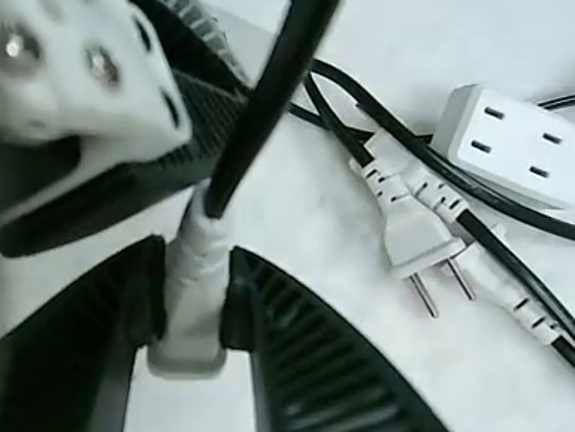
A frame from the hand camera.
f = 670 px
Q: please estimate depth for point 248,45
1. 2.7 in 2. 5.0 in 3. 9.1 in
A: 3
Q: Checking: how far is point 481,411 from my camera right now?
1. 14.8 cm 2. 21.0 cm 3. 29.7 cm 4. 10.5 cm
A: 2
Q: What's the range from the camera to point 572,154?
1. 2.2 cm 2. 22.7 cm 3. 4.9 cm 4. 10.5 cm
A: 2
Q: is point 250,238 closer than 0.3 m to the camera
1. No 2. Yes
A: 2
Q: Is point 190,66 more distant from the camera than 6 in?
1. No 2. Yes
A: 1
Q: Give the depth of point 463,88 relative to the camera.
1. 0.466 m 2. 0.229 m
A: 2
